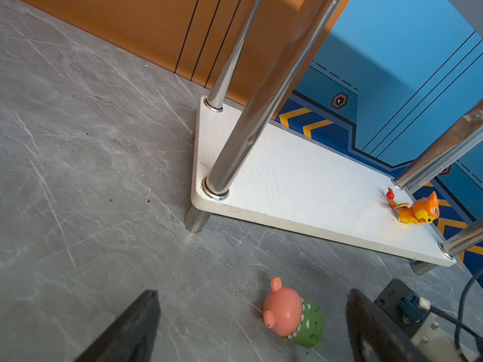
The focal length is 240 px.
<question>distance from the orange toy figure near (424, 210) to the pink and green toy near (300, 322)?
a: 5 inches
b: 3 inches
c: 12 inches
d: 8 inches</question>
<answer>c</answer>
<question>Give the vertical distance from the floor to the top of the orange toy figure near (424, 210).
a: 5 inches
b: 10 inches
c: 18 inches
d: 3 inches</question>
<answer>a</answer>
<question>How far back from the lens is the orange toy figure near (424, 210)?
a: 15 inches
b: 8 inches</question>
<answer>a</answer>
